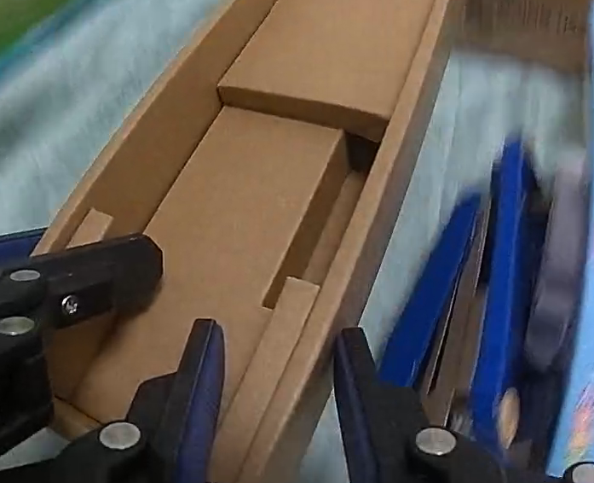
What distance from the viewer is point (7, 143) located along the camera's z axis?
0.305 metres

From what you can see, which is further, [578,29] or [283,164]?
[578,29]

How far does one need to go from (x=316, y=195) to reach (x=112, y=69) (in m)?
0.247

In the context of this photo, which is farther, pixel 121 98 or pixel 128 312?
pixel 121 98

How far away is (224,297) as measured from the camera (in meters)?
0.146

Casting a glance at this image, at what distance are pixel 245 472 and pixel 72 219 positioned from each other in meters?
0.081

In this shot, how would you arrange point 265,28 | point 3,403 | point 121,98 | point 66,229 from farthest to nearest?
point 121,98
point 265,28
point 66,229
point 3,403

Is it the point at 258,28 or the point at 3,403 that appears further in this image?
the point at 258,28

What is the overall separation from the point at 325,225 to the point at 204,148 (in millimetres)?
51

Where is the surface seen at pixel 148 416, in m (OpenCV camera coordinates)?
(-0.025, 0.031, 0.085)

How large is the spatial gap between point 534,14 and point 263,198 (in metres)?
0.193

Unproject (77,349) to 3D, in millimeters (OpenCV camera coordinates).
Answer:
(-61, 31, 134)

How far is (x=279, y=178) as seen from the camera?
0.545ft

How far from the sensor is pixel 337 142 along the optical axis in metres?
0.171

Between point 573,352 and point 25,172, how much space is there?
0.302 metres

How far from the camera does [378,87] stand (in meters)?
0.173

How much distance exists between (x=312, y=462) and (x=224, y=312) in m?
0.073

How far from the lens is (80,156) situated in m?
0.293

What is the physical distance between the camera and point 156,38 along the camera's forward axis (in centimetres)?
35.6

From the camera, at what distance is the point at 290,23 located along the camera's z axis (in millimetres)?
199

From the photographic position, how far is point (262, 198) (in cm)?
16.3

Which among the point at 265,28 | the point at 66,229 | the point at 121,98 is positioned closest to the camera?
the point at 66,229

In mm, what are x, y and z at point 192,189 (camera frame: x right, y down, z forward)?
(-35, -17, 169)
